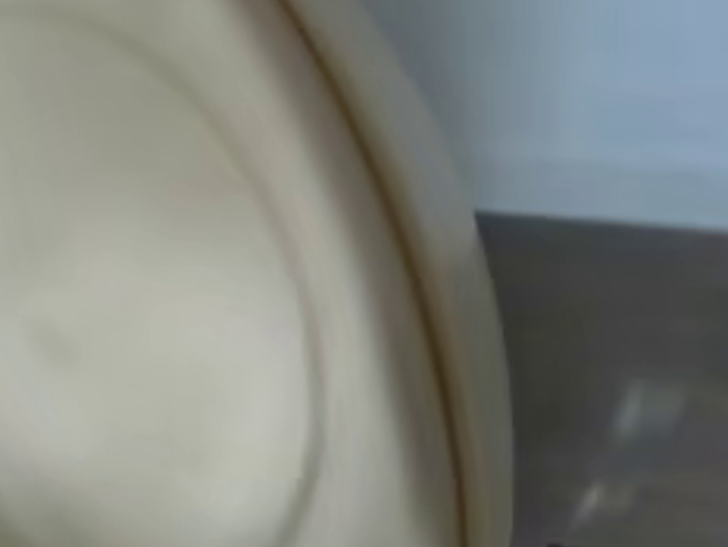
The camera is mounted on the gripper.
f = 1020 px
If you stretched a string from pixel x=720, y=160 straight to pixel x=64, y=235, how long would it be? around 11.9 cm
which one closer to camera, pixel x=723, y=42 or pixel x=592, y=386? pixel x=723, y=42
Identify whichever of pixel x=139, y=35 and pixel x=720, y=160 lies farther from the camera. pixel x=139, y=35
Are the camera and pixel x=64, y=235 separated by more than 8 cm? yes
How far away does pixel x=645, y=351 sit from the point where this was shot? around 15.3 cm
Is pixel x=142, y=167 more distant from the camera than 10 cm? yes
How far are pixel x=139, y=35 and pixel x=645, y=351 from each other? around 9.5 cm
